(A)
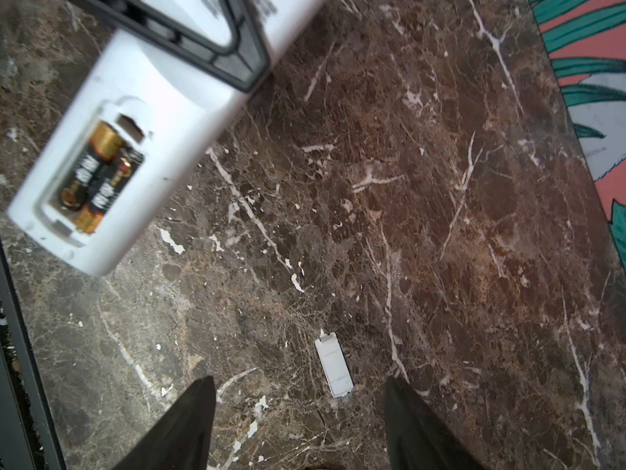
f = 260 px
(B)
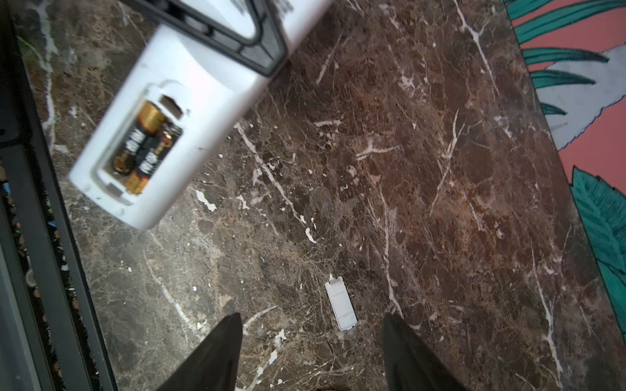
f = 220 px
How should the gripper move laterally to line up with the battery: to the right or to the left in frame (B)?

left

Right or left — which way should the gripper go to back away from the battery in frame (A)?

right

